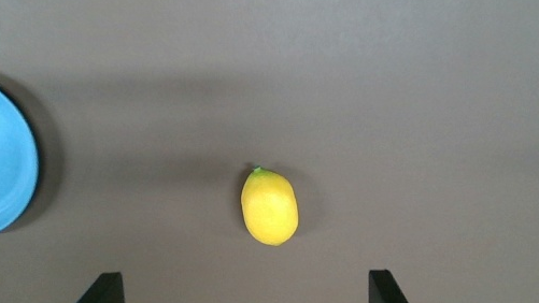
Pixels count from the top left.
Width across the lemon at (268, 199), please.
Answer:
58 mm
